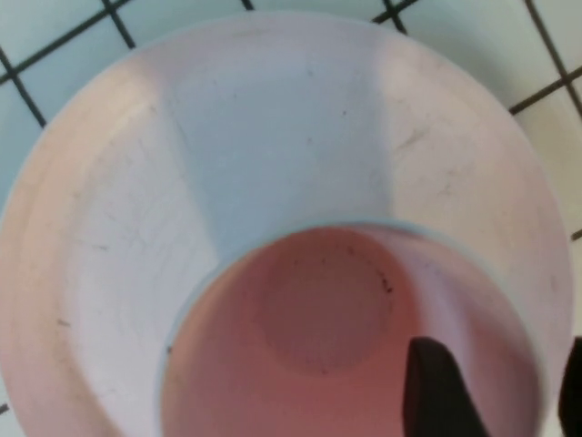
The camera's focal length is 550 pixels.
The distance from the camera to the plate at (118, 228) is 8.4 inches.
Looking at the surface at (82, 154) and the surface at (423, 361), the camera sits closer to the surface at (423, 361).
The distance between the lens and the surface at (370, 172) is 8.2 inches.
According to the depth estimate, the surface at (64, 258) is 8.3 inches from the camera.
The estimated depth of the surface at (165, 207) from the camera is 8.4 inches.
